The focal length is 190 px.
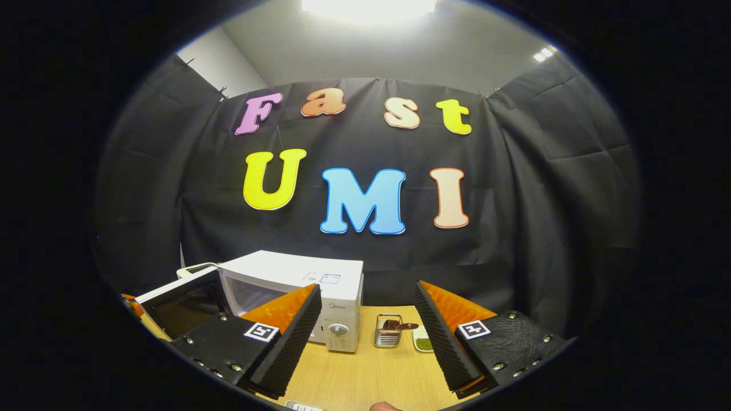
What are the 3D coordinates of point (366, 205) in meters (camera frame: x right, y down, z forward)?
(0.001, -0.016, 0.734)

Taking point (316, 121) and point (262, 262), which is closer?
point (262, 262)

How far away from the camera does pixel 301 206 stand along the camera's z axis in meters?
0.73

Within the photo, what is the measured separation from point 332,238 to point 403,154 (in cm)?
50.9

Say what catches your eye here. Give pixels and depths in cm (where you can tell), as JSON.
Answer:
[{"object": "bench", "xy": [372, 376]}, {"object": "microwave", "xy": [344, 300], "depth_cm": 32.9}, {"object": "small metal wire basket", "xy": [388, 330]}]

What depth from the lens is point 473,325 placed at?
0.06m

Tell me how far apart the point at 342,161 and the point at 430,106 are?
1.957ft

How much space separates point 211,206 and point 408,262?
1033mm

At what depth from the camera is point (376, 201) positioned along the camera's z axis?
73.6cm

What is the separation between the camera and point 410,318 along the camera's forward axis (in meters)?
0.55

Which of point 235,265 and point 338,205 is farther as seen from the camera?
point 338,205

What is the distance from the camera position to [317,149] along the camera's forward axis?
0.76 meters

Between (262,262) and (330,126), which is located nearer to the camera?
(262,262)

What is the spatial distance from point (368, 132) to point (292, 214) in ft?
1.76

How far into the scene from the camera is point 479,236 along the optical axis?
2.274ft

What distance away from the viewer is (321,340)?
35.5 centimetres

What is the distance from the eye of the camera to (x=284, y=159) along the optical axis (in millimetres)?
742

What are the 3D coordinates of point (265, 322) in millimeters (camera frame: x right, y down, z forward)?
(-60, 76, 76)
